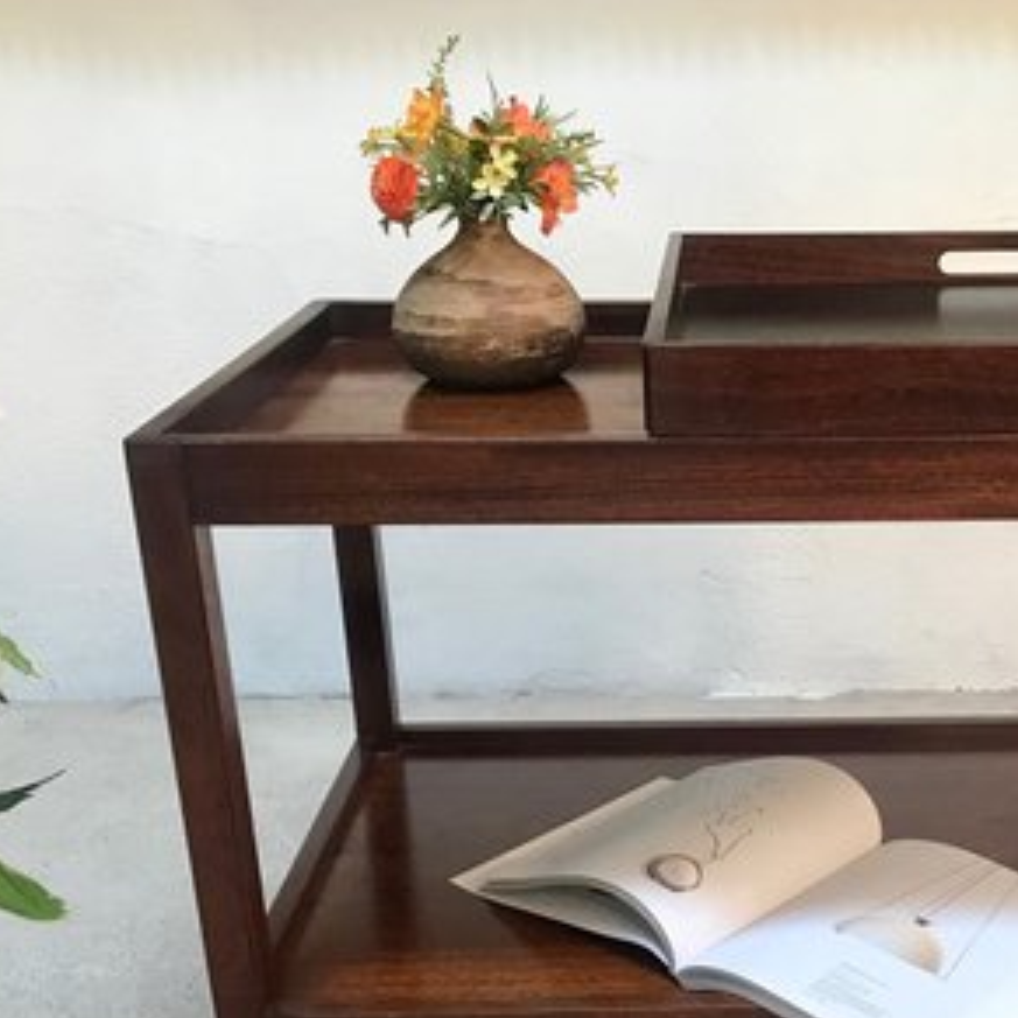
Would you mind estimating how wide the flower arrangement is (feet)? Leave out the unit. 0.4
What gripper opening do I need for the rustic pottery vase near (488, 313) (feet)? Leave out the unit. 0.3
